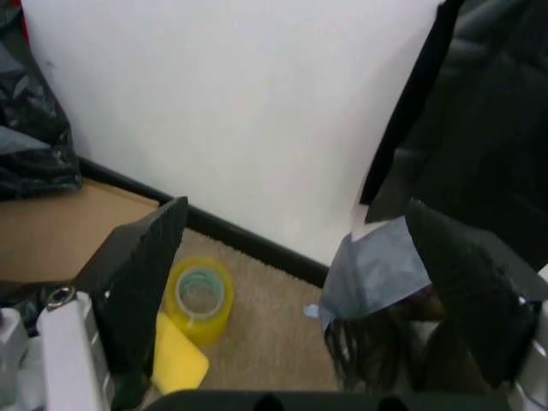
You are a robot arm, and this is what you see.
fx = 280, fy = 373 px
the spot at pixel (170, 161)/the spot at pixel (365, 117) closer to camera:
The spot at pixel (365, 117).
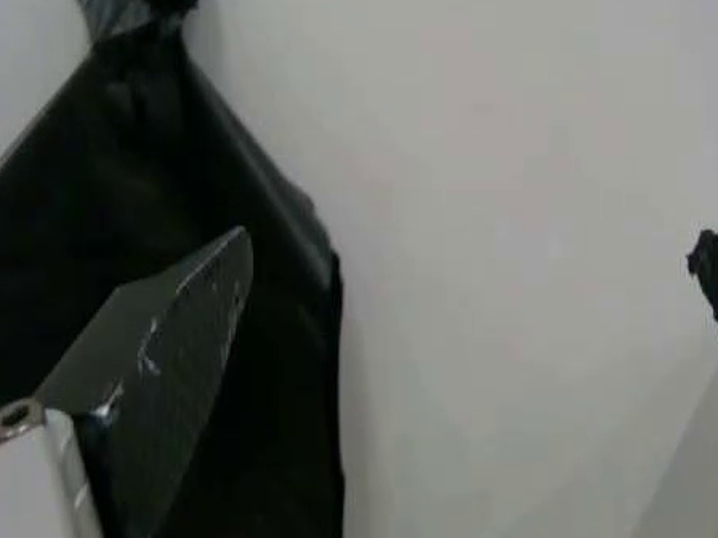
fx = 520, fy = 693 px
the spot at pixel (21, 36)/the spot at pixel (441, 466) closer to camera:
The spot at pixel (21, 36).
